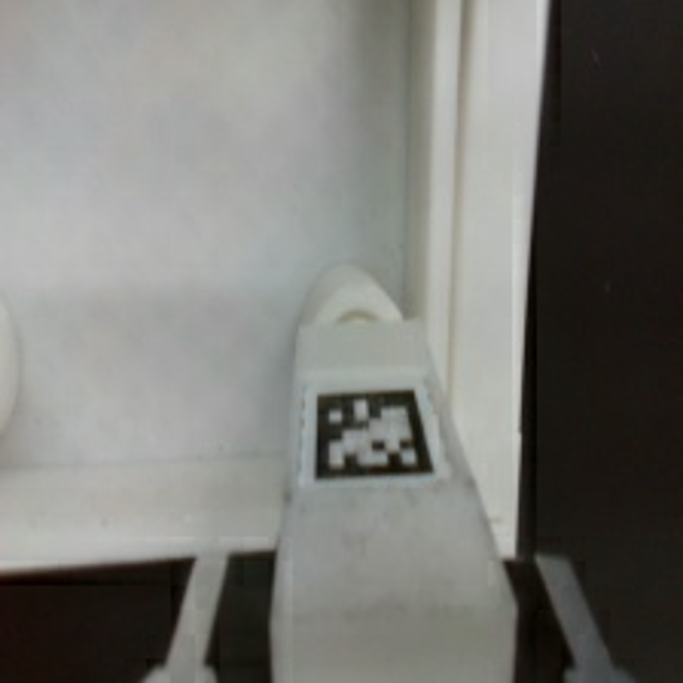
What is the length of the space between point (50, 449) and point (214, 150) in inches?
2.81

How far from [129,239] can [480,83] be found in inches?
4.06

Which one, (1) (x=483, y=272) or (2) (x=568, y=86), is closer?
(1) (x=483, y=272)

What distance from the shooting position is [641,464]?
18.3 cm

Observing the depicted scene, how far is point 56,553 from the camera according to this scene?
13.2 centimetres

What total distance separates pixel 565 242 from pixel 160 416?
0.455 ft

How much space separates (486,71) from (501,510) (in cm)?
7.0

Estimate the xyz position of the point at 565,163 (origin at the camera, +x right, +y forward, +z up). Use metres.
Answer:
(0.074, 0.164, 0.033)

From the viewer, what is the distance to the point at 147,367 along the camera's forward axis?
0.15 m

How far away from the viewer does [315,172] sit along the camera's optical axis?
14.9 centimetres

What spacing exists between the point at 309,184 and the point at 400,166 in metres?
0.03

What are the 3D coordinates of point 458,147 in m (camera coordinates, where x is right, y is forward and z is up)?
(0.030, 0.129, 0.028)

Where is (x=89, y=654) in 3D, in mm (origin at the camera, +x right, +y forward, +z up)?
(-84, 158, -59)

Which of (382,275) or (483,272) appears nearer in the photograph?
(483,272)

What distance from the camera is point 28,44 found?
133 millimetres

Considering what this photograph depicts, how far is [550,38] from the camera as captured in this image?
0.16m

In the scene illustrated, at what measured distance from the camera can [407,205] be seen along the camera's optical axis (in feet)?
0.51

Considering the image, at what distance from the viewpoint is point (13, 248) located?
5.46 inches

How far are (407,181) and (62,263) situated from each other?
104 mm

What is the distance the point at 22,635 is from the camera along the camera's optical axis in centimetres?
15.5

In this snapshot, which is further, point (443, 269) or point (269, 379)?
point (269, 379)
